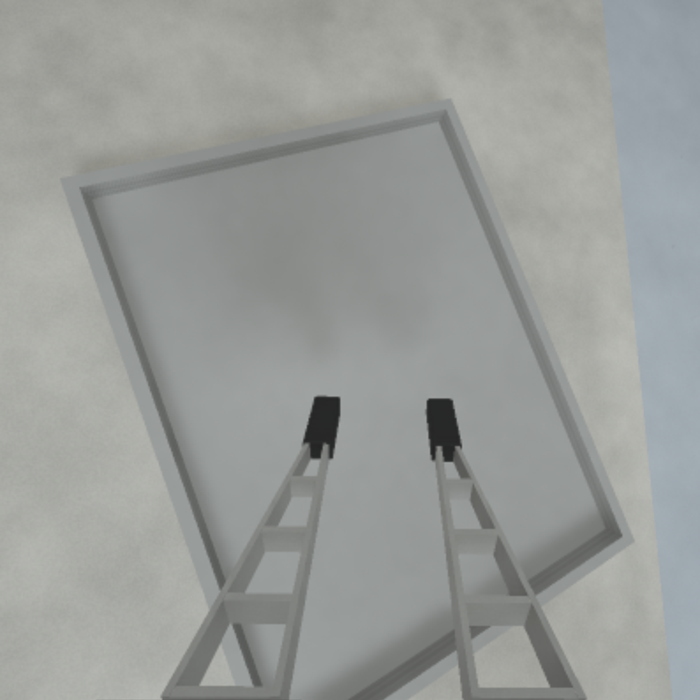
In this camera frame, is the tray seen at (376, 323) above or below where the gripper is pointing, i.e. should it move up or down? up
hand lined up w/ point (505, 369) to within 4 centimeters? no
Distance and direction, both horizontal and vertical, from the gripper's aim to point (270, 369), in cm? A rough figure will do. left: 5 centimeters and up: 0 centimeters
